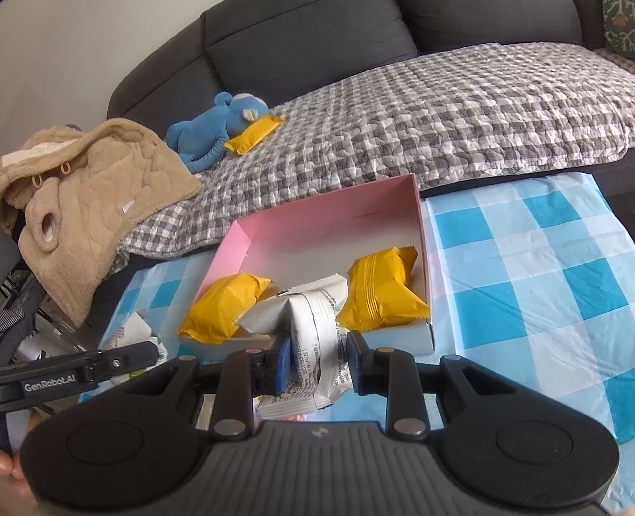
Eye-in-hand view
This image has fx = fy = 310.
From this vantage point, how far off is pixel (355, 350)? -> Roughly 107 millimetres.
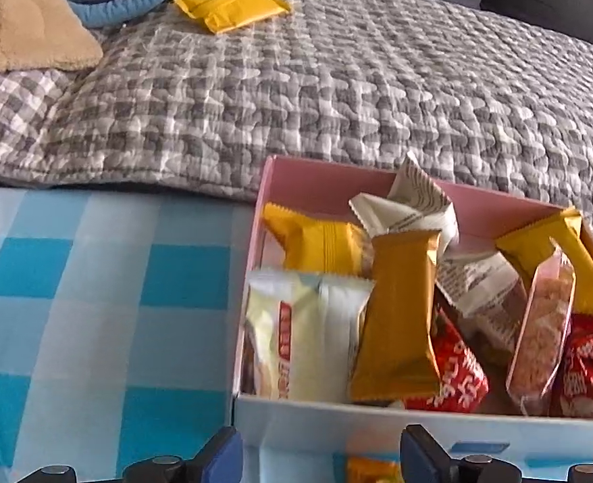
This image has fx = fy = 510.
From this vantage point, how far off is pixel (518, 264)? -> Roughly 360 millimetres.
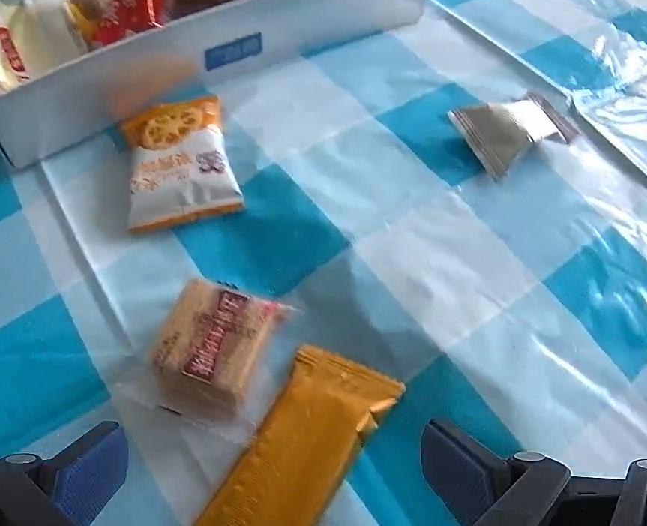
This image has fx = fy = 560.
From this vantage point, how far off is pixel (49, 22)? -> Roughly 240 millimetres.
